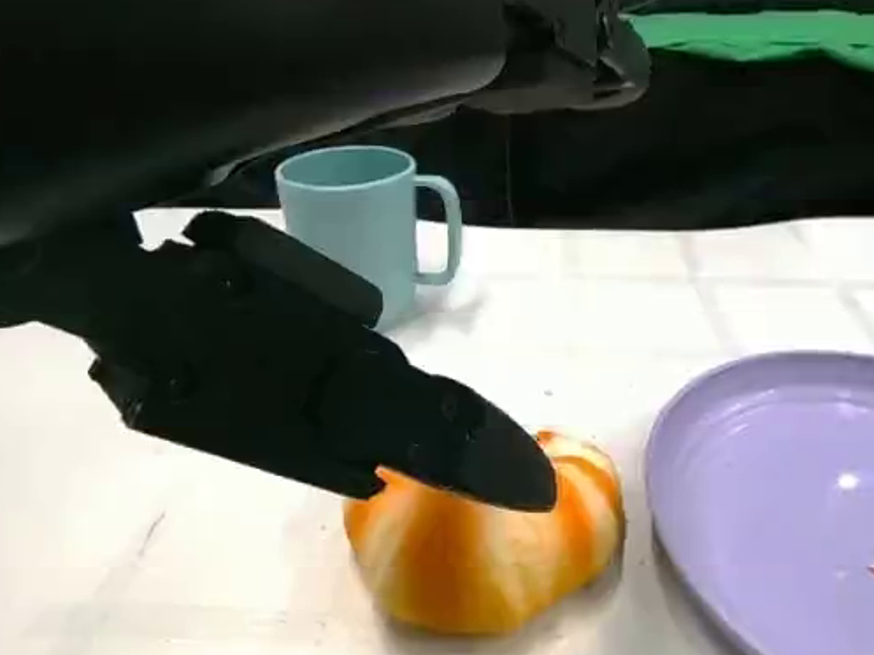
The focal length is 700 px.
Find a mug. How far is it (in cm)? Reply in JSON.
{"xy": [346, 197], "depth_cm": 36.6}
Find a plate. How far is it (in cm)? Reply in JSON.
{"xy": [862, 513], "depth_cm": 28.4}
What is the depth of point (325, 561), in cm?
26.9
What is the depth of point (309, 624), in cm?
24.5
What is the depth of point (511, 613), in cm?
23.1
